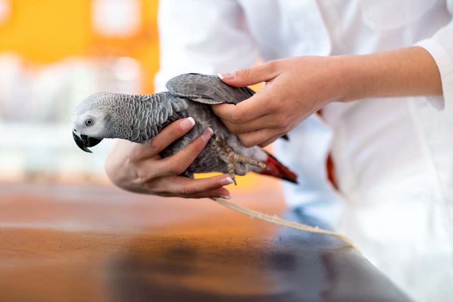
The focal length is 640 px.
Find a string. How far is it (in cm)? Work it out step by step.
Pixel: (282, 221)
Endpoints: (212, 199), (359, 250)
Span in pixels = sqrt((359 - 212)**2 + (250 - 199)**2) = 156 px
Actual span ~ 17.0 cm
Distance = focal length * actual span / span in pixels = 640 * 17.0 / 156 = 69.7 cm
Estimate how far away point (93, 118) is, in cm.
62.9
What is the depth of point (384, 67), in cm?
65.6
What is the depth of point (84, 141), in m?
0.652
